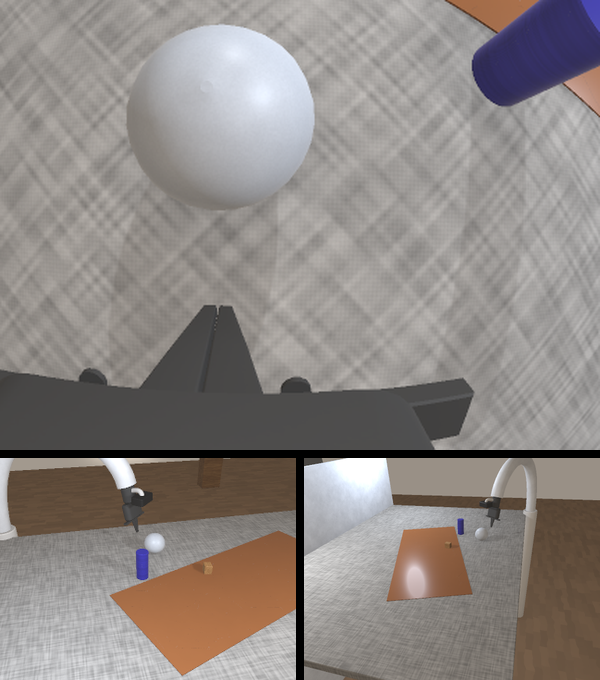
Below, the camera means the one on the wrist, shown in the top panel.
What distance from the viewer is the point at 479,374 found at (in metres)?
0.177

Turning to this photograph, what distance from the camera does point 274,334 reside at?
16.6 centimetres

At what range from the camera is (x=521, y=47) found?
5.11 inches

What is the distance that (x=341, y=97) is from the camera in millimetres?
167

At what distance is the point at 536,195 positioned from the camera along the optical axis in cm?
17.8

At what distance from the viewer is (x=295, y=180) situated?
16.5cm

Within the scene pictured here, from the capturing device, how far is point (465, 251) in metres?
0.174

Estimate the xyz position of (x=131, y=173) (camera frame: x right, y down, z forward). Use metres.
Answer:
(-0.076, -0.023, 0.158)

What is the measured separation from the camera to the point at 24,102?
0.497 ft

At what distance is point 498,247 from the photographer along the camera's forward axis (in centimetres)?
17.6

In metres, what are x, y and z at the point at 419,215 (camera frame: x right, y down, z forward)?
(0.056, -0.004, 0.171)

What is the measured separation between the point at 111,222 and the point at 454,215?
0.528 feet

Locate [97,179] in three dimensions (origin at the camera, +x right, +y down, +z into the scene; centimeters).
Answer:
(-9.3, -2.1, 15.7)
